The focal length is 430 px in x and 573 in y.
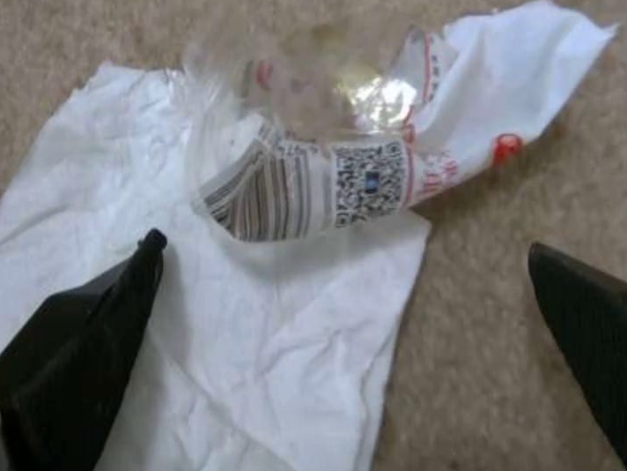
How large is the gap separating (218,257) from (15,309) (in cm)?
5.9

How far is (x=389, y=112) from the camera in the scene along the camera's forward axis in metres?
0.14

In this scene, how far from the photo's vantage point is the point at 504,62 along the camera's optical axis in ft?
0.45

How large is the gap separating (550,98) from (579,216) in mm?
36

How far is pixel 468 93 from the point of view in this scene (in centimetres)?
13.5

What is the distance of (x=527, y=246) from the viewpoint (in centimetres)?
14.6

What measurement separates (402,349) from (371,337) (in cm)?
1.1

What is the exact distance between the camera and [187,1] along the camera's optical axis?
18.5 cm

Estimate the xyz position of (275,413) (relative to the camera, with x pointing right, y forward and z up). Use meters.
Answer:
(-0.011, 0.119, -0.037)

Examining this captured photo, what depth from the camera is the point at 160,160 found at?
14.5 centimetres

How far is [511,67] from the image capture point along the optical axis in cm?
13.7

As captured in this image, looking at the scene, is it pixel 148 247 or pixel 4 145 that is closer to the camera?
pixel 148 247

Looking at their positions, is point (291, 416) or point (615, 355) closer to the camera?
point (615, 355)

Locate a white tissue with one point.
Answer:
(245,371)

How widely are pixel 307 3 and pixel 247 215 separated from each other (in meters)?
0.10

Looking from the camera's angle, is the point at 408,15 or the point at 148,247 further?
the point at 408,15

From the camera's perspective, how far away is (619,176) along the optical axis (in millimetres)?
157

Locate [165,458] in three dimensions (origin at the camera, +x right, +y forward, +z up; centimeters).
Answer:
(-3.8, 11.0, -4.3)

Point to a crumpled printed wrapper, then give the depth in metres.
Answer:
[350,178], 0.119 metres
